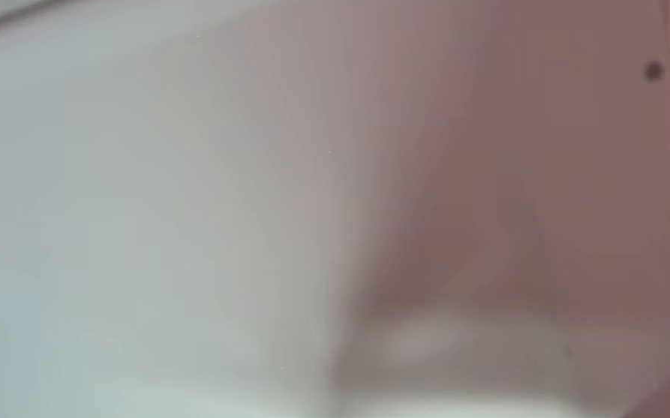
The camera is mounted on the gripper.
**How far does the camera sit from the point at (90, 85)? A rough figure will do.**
10 cm or so.

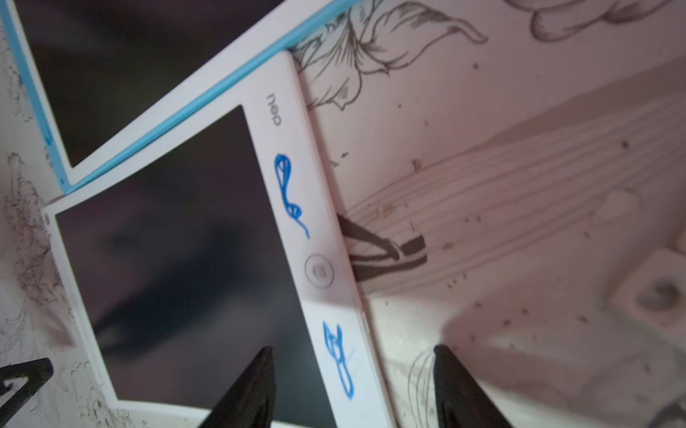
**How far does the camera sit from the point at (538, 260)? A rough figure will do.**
8 cm or so.

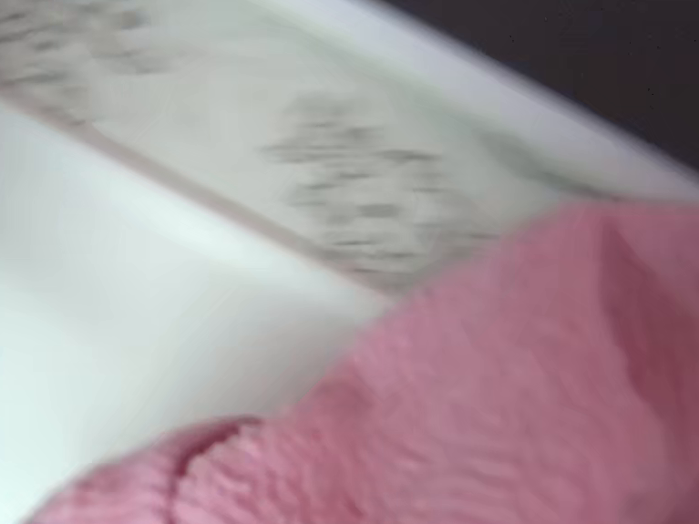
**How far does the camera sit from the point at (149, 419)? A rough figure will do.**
12 cm or so.

